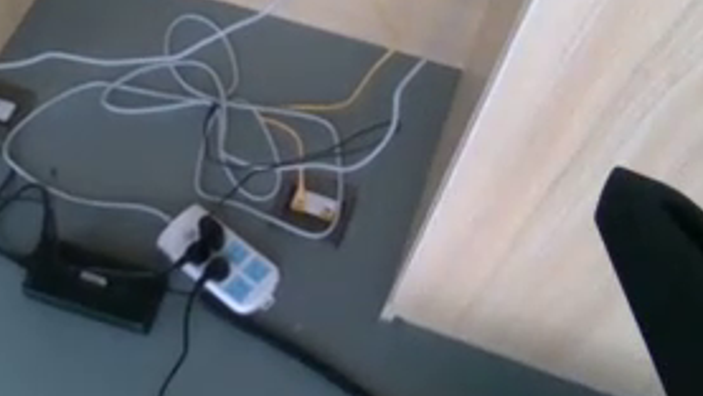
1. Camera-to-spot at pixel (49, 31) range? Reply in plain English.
The spot at pixel (49, 31) sits about 1.27 m away.
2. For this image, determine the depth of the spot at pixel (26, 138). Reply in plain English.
The spot at pixel (26, 138) sits about 1.18 m away.
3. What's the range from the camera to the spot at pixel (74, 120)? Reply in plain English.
1.21 m, roughly.
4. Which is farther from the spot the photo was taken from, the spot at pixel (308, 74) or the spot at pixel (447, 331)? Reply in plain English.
The spot at pixel (308, 74), it's more distant.
